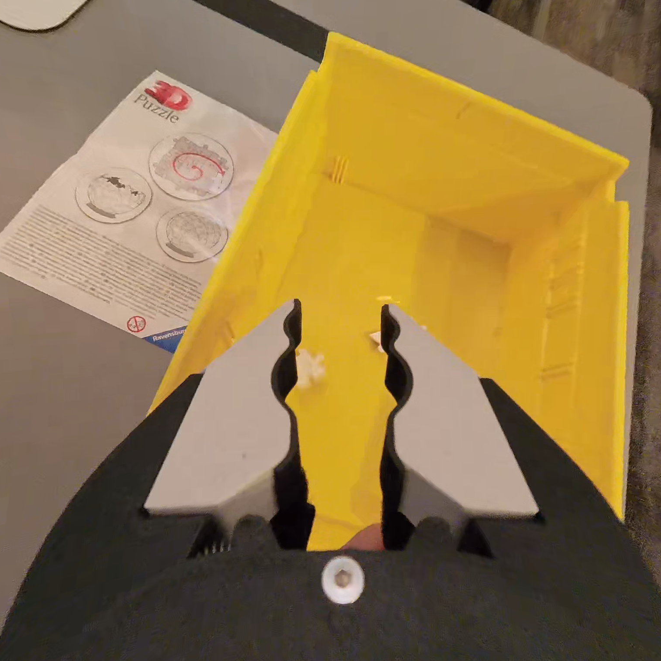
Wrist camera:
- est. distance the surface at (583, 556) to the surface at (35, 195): 356 mm
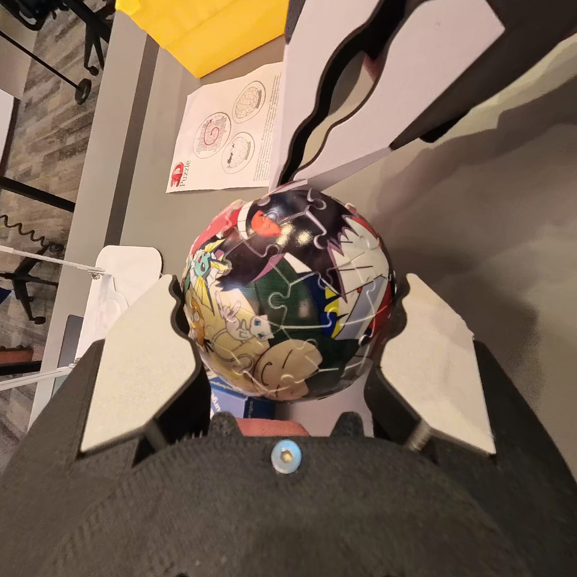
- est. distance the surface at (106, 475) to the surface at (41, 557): 12 mm
